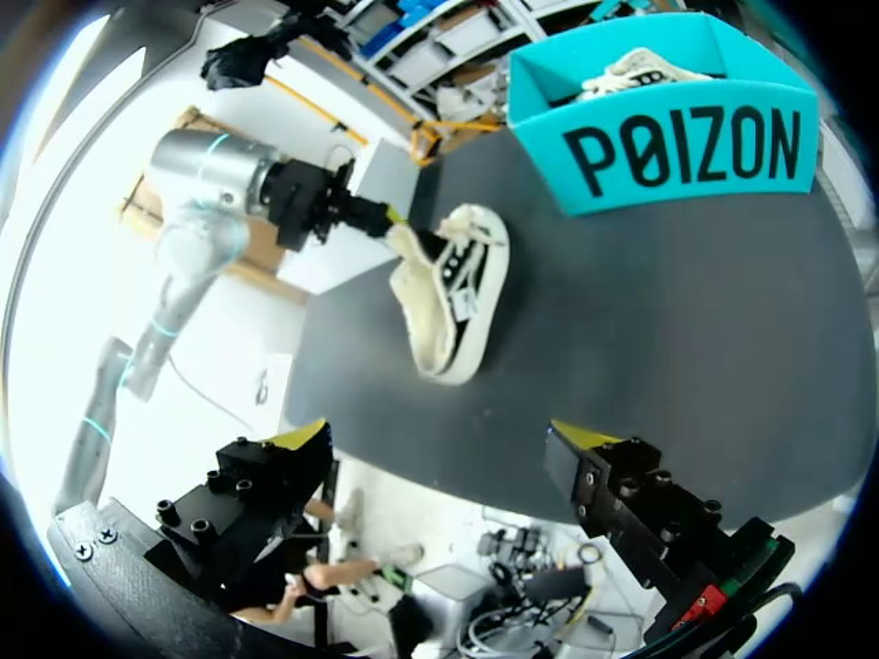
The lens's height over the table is 295 mm.
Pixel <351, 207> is 190 mm above the table.
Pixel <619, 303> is 0 mm above the table.
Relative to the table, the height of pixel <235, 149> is 359 mm.
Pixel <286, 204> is 264 mm above the table.
